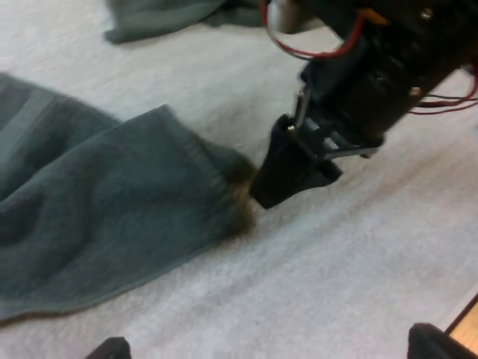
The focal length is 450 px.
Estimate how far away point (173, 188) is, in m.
0.395
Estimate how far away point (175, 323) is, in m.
0.339
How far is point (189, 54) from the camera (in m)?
0.491
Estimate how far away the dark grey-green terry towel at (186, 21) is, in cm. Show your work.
Physical size ≈ 16.7 cm
Endpoints: (114, 21), (260, 21)
Apparent size = 260 − 114 = 146 px
Depth = focal length × physical size / apparent size = 450 × 16.7 / 146 = 51.5 cm
